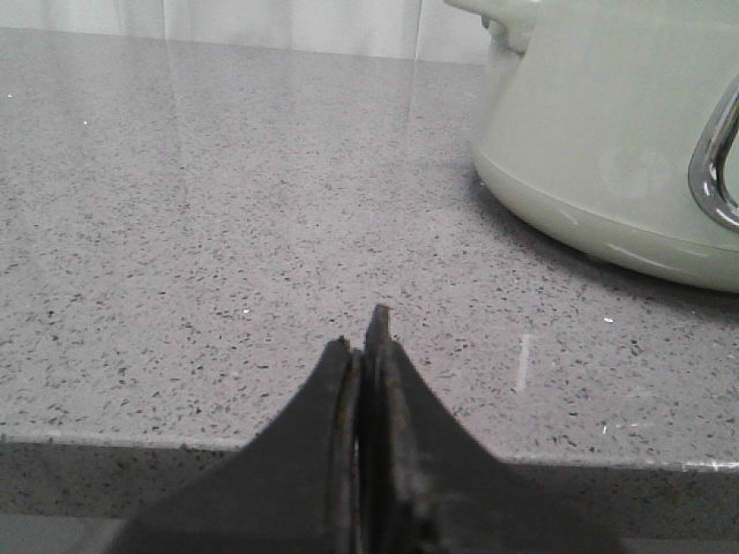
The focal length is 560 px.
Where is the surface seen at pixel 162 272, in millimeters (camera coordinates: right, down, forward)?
(-96, 10, 261)

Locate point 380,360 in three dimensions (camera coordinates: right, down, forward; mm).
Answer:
(2, 22, 112)

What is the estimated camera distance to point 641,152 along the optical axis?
242mm

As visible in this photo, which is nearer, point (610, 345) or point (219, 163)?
point (610, 345)

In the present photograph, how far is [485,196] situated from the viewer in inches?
14.43

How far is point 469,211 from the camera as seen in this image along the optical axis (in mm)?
345

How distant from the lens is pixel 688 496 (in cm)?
18.7

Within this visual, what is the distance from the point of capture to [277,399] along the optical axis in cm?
19.7

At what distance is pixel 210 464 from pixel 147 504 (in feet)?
0.091

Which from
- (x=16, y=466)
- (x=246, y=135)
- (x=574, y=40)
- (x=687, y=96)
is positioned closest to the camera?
(x=16, y=466)

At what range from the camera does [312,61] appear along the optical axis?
0.692m

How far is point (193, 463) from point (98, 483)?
0.032 m

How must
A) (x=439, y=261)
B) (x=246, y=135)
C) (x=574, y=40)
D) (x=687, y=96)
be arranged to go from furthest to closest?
(x=246, y=135)
(x=439, y=261)
(x=574, y=40)
(x=687, y=96)

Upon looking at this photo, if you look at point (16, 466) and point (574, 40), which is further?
point (574, 40)

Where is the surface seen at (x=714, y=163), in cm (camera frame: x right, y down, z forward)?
(13.5, -3.5, 22.4)

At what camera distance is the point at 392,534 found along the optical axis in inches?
2.73

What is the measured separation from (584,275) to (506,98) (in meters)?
0.099

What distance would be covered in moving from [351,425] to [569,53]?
216 mm

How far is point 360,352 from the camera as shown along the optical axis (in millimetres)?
125

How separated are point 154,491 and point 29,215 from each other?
187 millimetres

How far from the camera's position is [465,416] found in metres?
0.196

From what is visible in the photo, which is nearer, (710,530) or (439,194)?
(710,530)

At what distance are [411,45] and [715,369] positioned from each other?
0.604 m
